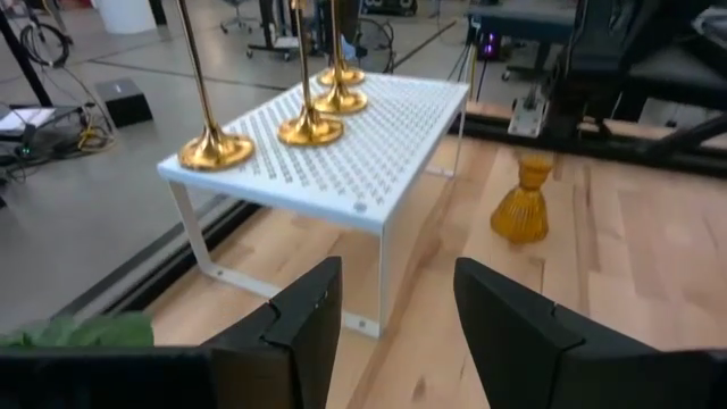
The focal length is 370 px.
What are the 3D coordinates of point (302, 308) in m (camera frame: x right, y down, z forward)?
(-0.013, 0.020, 0.072)

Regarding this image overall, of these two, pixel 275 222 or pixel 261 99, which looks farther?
pixel 261 99

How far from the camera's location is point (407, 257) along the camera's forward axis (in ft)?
1.381

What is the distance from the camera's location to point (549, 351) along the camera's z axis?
6.1 cm

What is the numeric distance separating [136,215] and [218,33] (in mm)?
3780

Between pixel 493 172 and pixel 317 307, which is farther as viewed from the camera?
pixel 493 172

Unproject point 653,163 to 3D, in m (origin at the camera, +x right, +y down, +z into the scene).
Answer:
(0.445, -0.069, 0.563)

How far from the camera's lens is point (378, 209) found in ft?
0.855

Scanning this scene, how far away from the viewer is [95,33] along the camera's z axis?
4801 millimetres

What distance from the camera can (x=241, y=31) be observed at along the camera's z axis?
4.695m

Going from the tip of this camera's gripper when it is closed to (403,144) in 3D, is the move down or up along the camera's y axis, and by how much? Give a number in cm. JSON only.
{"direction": "up", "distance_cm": 7.7}

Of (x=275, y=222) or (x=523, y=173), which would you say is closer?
(x=523, y=173)

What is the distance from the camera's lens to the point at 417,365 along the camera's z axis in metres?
0.311

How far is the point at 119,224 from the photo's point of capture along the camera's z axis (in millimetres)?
1818

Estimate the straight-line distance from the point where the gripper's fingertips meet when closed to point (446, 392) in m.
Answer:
0.229

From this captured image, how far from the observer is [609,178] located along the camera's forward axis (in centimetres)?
54.2

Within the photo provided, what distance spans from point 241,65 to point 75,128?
1.675 metres

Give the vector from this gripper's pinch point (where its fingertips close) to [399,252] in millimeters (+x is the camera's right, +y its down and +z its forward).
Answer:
(28, 33, 317)

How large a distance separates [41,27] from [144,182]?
1.259 meters

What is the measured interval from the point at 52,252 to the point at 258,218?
1755mm

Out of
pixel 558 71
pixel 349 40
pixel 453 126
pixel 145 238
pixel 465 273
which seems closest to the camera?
pixel 465 273

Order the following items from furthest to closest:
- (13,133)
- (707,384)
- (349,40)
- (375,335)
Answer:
(349,40)
(13,133)
(375,335)
(707,384)

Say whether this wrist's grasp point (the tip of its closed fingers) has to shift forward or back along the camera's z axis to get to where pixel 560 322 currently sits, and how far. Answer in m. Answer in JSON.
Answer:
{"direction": "back", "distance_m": 0.043}

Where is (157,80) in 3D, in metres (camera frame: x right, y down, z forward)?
(-2.031, -1.237, 3.535)

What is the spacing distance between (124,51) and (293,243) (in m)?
4.900

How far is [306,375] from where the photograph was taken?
0.220ft

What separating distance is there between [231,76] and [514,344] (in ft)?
12.672
